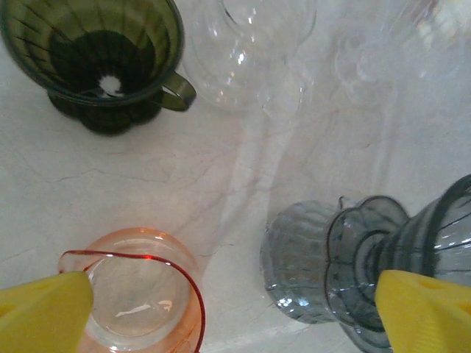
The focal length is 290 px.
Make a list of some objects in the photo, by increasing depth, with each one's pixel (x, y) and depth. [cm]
1. green glass coffee dripper: [108, 65], 24.5 cm
2. clear glass coffee dripper: [239, 54], 30.0 cm
3. clear glass coffee dripper: [419, 39], 39.3 cm

